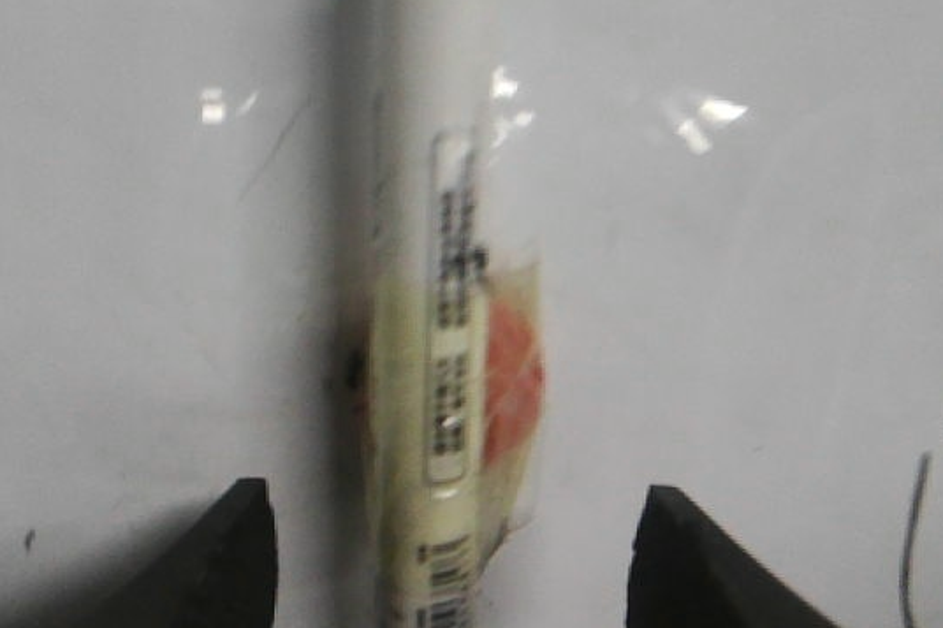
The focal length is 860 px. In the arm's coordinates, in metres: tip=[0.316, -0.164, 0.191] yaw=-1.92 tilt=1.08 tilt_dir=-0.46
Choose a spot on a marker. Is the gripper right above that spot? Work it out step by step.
Marker: at (435, 352)
Where the gripper would land: (453, 553)
Error right in the image ≈ -0.009 m
Error up in the image ≈ 0.017 m
Image right, in the arm's axes = (cos(yaw), sin(yaw)) = (cos(-1.92), sin(-1.92)) = (-0.342, -0.940)
Image up, in the arm's axes = (-sin(yaw), cos(yaw)) = (0.940, -0.342)
Move = error right · image right + error up · image up = -0.009 · (-0.342, -0.940) + 0.017 · (0.940, -0.342) = (0.019, 0.003) m
Target = tip + move = (0.316, -0.164) + (0.019, 0.003) = (0.335, -0.161) m
Distance to move = √(0.019² + 0.003²) = 0.019 m
Lined up (within 0.02 m)? 0.019 < 0.02, so yes
